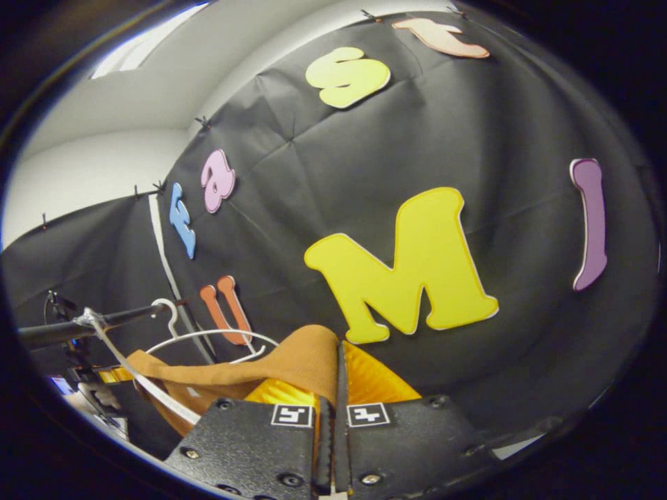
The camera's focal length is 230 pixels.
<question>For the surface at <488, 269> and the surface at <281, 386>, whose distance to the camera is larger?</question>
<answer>The surface at <488, 269></answer>
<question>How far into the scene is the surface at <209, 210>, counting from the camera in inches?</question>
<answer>Approximately 27.9 inches</answer>
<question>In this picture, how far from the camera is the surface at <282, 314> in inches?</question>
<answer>Approximately 22.5 inches</answer>
